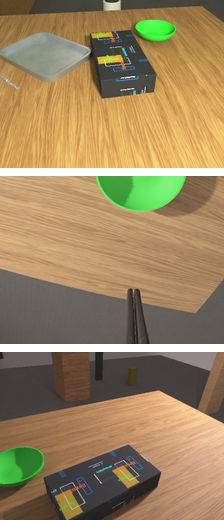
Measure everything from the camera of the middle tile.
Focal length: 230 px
Seen from the camera, of point [198, 261] and point [188, 184] the further one is point [198, 261].
Seen from the camera, of point [210, 273] and point [53, 313] the further one is point [53, 313].
Seen from the camera, of point [67, 298] and point [99, 176] the further one is point [67, 298].
Seen from the camera, point [162, 334] lies at a depth of two hundred eighteen centimetres.
